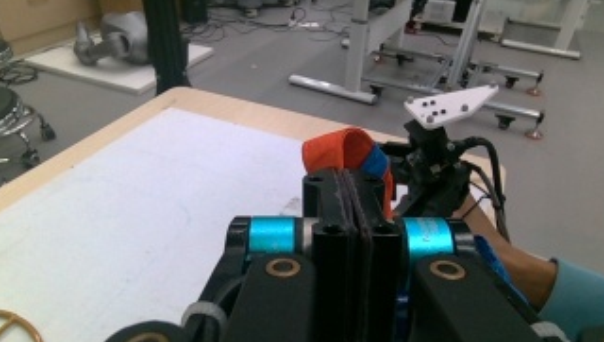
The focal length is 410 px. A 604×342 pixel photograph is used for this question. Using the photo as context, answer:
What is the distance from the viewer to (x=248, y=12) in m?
3.439

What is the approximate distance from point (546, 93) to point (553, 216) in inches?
46.41

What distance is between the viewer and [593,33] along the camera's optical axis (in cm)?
341.7

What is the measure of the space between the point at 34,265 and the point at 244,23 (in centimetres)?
311.3

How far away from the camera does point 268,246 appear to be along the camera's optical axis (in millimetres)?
85

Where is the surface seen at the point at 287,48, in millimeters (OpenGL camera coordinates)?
(-96, 835, -2818)

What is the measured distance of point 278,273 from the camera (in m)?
0.070

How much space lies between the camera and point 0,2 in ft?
7.882

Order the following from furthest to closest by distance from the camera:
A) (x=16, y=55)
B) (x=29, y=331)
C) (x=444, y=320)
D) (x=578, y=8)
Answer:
(x=578, y=8), (x=16, y=55), (x=29, y=331), (x=444, y=320)

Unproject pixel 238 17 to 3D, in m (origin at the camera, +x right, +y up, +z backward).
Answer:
(-0.514, 1.242, -3.362)

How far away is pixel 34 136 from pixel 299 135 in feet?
5.403

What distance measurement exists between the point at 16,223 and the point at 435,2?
3215 millimetres

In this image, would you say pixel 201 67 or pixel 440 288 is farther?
pixel 201 67

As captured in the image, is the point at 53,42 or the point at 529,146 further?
the point at 53,42

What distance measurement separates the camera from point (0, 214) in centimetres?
45.3

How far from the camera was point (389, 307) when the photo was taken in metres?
0.081

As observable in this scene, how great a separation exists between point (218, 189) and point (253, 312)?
45.3cm

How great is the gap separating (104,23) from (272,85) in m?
1.027

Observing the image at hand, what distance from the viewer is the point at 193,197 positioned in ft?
1.607

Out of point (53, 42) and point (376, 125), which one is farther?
point (53, 42)

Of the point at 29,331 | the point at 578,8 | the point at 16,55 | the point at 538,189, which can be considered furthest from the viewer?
the point at 578,8

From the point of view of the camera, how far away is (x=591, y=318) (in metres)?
0.332

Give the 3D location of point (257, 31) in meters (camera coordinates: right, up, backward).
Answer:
(-0.330, 1.039, -3.080)
